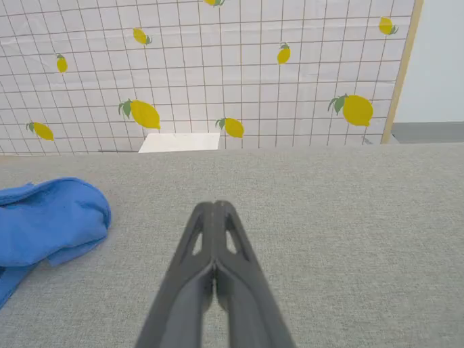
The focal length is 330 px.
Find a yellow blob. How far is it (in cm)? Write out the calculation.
Position in the image: (135, 110)
Edge pixels: (124, 102), (159, 123)
Size in pixels = sqrt((159 - 124)^2 + (123 - 102)^2) = 41 px
Real size ≈ 11.4 cm
Depth = focal length * real size / size in pixels = 330 * 11.4 / 41 = 91.8 cm
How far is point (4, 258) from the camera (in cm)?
23.7
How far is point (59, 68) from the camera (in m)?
0.89
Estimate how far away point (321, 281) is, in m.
0.25
